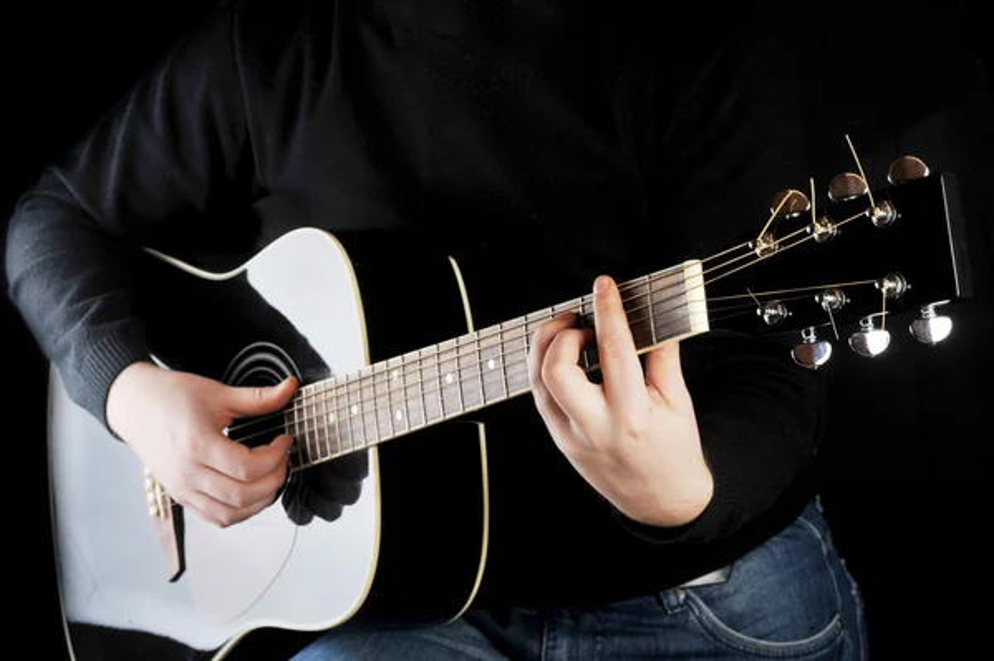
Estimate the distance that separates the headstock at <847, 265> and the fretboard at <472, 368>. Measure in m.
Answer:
0.34
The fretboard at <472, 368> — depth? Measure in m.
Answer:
1.25
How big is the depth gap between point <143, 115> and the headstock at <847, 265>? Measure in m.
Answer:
0.46
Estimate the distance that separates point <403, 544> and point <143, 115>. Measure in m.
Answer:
0.54
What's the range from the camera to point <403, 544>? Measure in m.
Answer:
1.34
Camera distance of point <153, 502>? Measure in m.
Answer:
1.52
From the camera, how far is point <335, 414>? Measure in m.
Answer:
1.35
